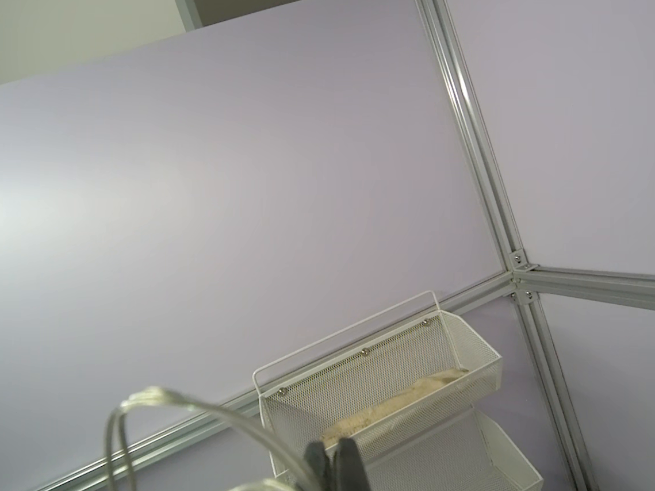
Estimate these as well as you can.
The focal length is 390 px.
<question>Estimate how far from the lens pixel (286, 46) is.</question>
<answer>62.4 cm.</answer>
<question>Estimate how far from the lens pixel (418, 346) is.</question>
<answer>64.0 cm.</answer>
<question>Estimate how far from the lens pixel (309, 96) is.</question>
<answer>63.2 cm.</answer>
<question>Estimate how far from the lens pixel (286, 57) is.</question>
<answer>62.4 cm.</answer>
